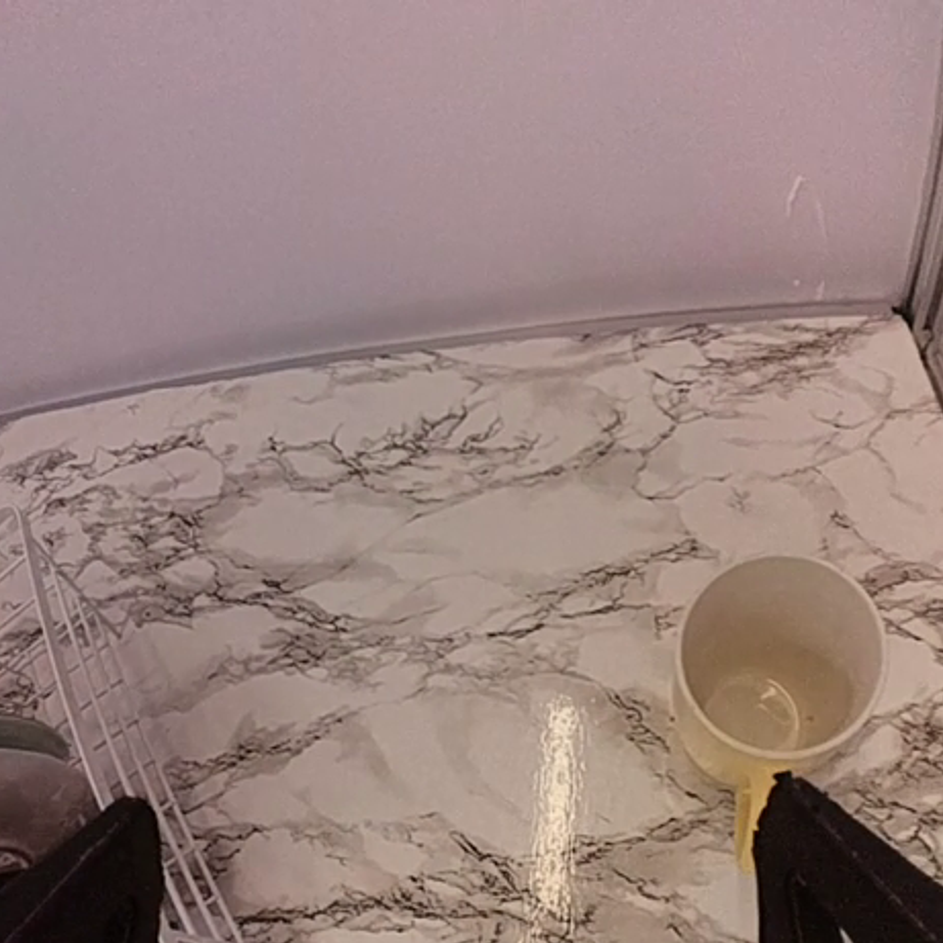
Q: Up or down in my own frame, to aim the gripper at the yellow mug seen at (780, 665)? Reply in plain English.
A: You'd move down.
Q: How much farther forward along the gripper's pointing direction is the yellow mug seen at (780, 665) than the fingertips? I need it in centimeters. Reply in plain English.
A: 16.4 centimetres forward.
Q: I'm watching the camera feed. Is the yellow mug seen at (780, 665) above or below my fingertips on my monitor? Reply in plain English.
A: The yellow mug seen at (780, 665) appears above the fingertips in the image.
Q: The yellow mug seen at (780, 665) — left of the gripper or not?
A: No.
